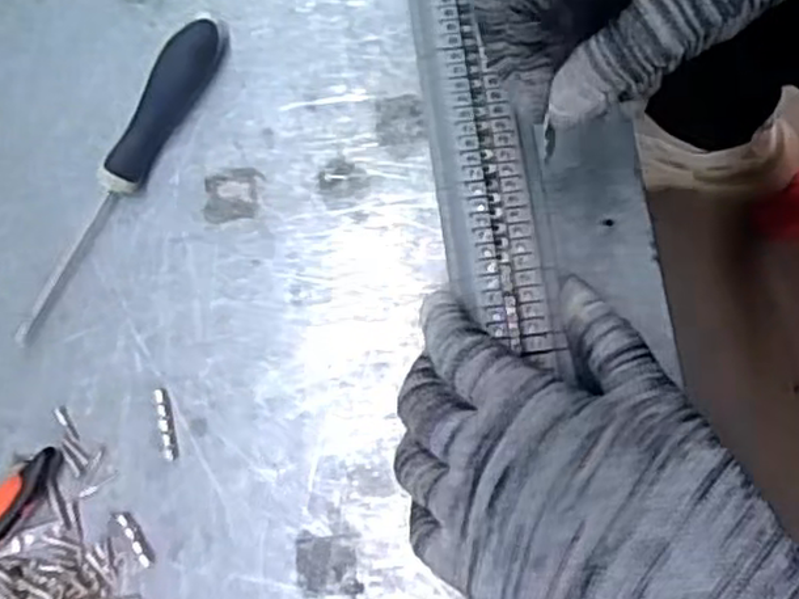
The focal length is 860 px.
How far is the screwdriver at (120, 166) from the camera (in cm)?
37.8
